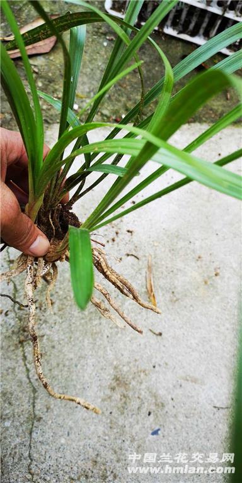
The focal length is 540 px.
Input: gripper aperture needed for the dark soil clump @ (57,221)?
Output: ~0.024 meters
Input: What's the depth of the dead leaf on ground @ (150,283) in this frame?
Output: ~0.509 meters
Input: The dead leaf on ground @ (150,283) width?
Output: ~0.006 meters
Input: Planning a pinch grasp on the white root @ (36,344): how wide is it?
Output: ~0.004 meters
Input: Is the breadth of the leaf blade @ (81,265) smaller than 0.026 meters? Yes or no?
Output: yes
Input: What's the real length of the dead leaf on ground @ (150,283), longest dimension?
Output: ~0.048 meters
